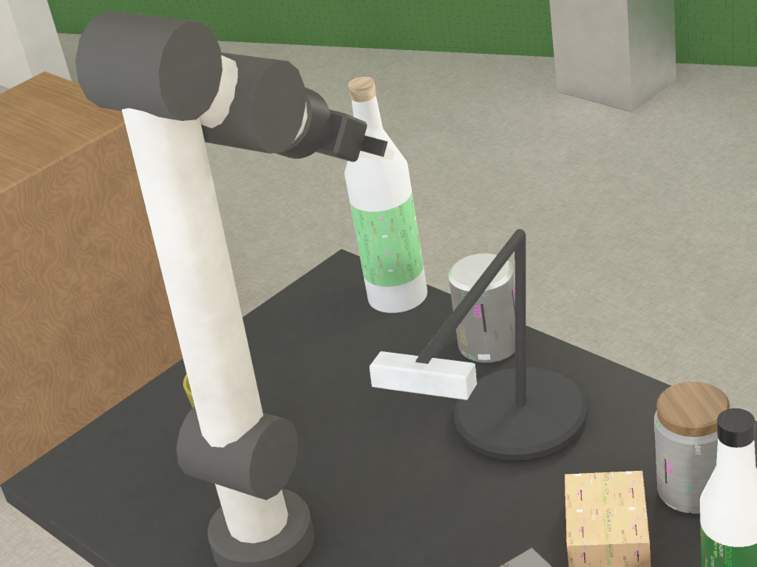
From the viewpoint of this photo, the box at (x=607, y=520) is 1.32 m away.
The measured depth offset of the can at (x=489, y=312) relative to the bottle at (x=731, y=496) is 0.41 m.
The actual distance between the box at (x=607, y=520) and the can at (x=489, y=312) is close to 0.32 m.
